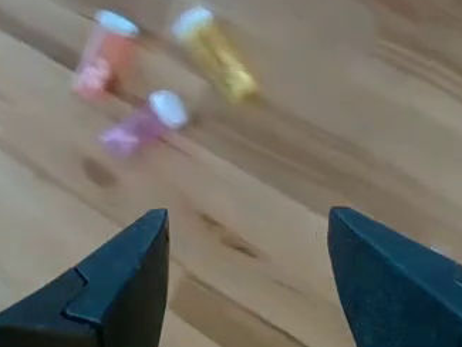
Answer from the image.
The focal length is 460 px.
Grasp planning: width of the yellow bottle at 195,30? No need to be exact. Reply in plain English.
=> Looks like 24 millimetres.
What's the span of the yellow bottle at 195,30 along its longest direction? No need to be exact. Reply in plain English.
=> I'd guess 75 millimetres.
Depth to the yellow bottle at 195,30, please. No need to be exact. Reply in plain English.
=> Depth: 319 millimetres.
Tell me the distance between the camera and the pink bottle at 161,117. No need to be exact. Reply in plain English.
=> The pink bottle at 161,117 sits about 343 millimetres away.
